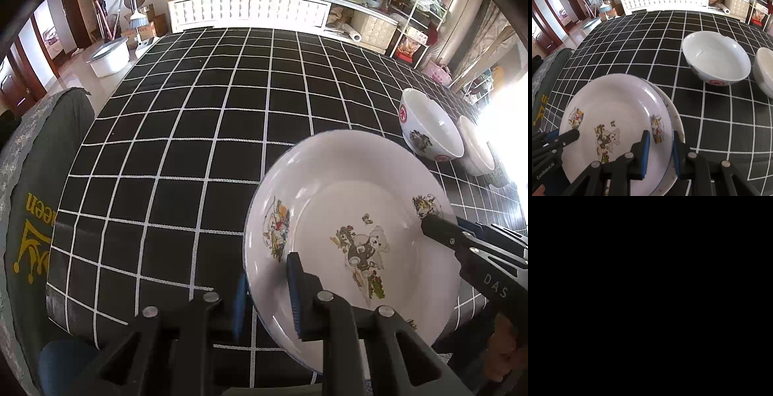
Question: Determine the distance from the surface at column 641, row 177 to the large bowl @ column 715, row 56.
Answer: approximately 20.9 cm

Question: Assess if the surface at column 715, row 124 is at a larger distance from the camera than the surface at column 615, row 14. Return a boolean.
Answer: false

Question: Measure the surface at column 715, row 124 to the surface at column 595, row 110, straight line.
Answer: approximately 18.6 cm

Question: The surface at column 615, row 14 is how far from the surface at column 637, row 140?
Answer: approximately 187.1 cm

